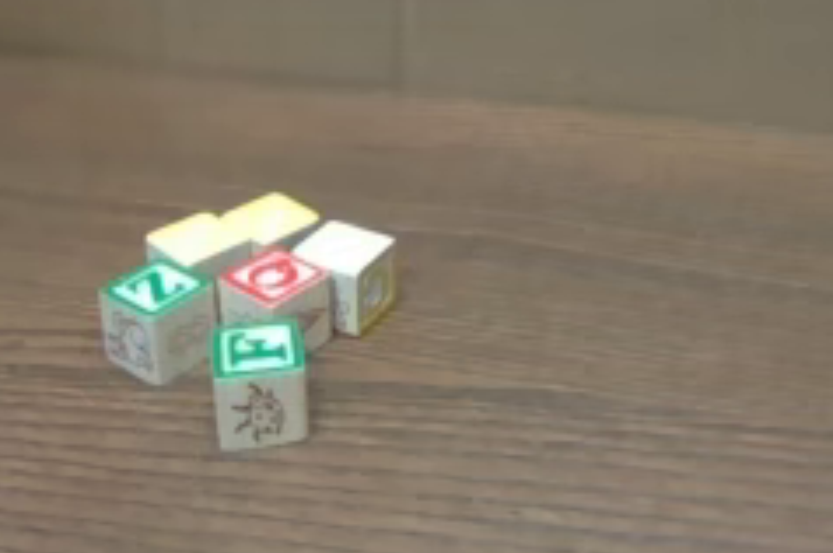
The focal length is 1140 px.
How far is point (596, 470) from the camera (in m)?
0.376
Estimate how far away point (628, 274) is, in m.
0.484
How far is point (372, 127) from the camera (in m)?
0.612
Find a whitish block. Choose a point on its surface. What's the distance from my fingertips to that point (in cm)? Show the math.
Where the fingertips would meet: at (460, 552), depth ≈ 9.5 cm
Whitish block: at (159, 302), depth ≈ 40.5 cm
Ahead = object depth − fingertip depth = 40.5 − 9.5 = 31.0 cm
Right of the fingertips ≈ -10.8 cm
Down from the fingertips ≈ 2.5 cm
Straight-line distance = √(ahead² + right² + down²) = √(31.0² + (-10.8)² + 2.5²) = 32.9 cm
